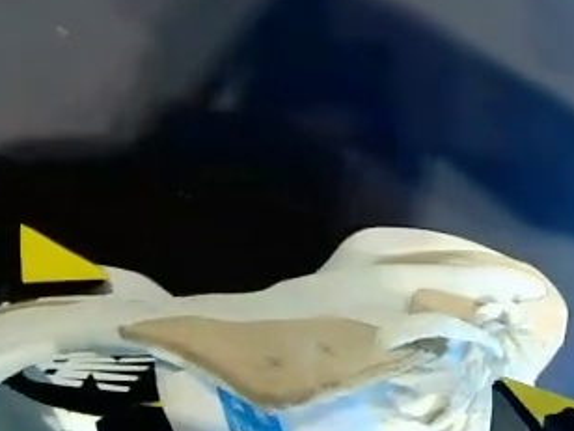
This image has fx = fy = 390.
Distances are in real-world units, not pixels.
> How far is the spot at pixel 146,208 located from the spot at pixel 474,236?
approx. 17.8 centimetres
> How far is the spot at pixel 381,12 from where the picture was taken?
approx. 18.6 centimetres
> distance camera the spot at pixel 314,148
approx. 18.4 centimetres
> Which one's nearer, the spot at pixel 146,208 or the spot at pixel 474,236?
the spot at pixel 146,208
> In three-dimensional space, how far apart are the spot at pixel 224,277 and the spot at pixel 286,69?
approx. 10.0 centimetres
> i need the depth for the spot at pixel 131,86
approx. 16.1 centimetres
